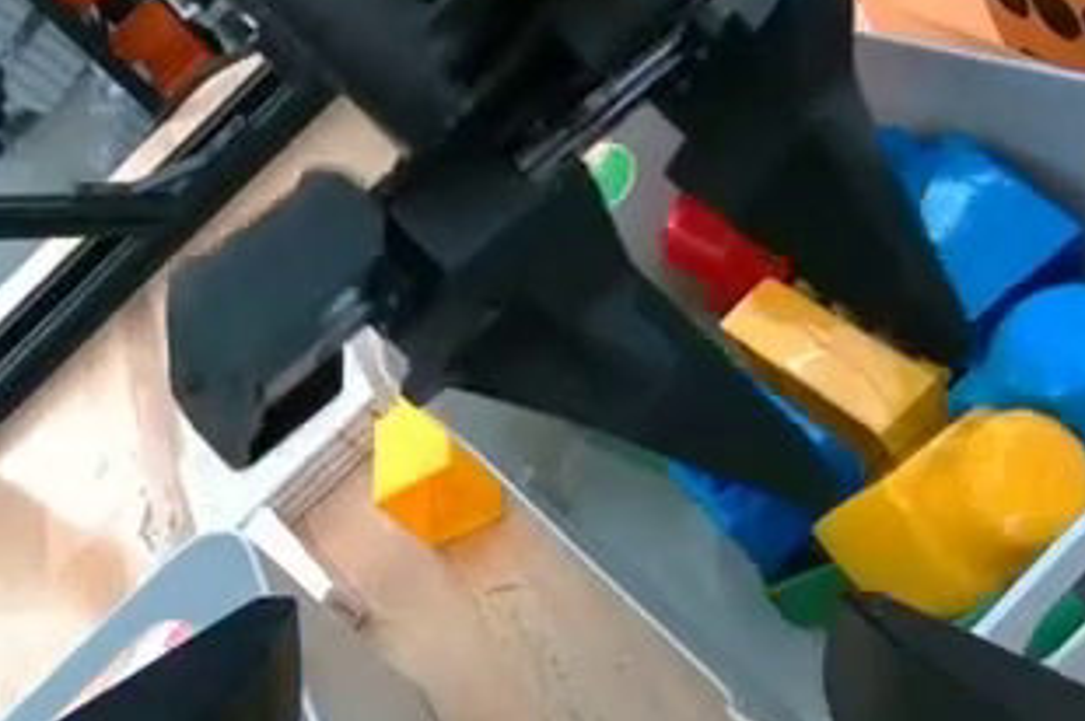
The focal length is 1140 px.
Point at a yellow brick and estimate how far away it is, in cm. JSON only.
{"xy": [439, 491], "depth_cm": 36.2}
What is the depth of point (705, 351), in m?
0.193
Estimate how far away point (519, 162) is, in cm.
19.3
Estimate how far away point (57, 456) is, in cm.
61.2
